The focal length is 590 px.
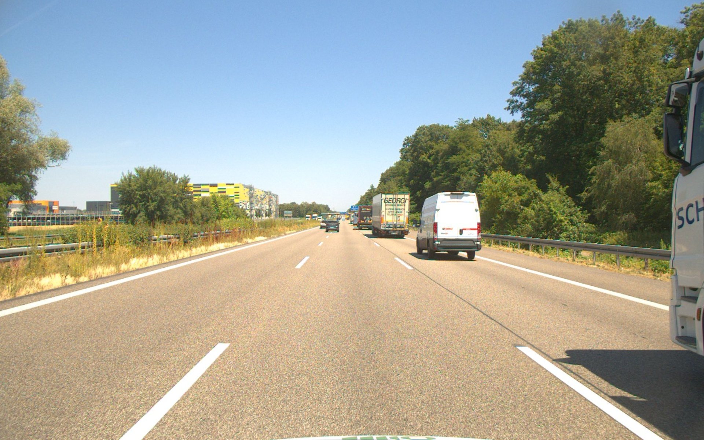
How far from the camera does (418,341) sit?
7.78m

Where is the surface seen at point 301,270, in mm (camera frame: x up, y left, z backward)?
(-1629, 1764, -18695)

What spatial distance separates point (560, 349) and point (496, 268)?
1298cm

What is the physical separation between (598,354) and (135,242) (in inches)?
751

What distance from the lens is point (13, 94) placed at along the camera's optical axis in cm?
5648

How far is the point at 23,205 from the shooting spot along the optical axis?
2423 inches

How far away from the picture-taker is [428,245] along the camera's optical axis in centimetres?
2567

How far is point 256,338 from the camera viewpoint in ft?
25.8

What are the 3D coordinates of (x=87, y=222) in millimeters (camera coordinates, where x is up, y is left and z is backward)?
(-197, 8683, -19023)

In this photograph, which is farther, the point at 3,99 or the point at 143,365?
the point at 3,99

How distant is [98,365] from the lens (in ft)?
21.1

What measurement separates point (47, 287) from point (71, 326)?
5.31 meters

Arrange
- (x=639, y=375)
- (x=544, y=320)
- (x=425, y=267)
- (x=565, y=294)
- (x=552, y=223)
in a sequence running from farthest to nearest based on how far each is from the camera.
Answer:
(x=552, y=223) → (x=425, y=267) → (x=565, y=294) → (x=544, y=320) → (x=639, y=375)

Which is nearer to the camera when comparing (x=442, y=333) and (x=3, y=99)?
(x=442, y=333)

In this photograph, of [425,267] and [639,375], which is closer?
[639,375]

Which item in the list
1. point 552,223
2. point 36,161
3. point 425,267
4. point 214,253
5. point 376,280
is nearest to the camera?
point 376,280

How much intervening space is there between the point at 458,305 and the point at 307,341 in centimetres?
431

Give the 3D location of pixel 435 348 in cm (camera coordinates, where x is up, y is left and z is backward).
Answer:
(-158, -97, -745)

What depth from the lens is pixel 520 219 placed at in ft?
130

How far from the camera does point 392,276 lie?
16.8 metres

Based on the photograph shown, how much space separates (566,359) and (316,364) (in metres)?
2.86

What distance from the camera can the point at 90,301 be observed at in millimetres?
11125

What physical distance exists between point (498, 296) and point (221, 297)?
19.0ft
